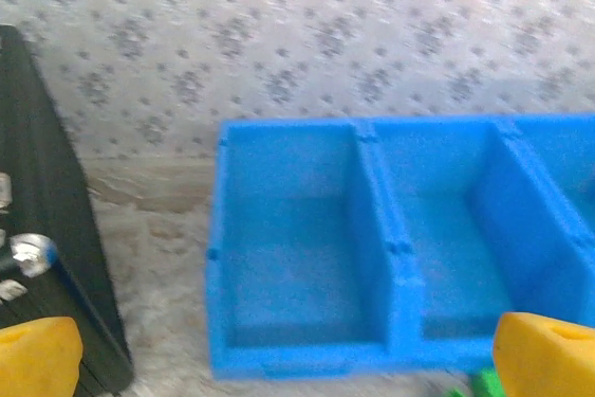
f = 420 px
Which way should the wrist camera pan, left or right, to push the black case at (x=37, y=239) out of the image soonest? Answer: right
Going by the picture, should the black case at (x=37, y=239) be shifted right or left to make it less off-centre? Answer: right
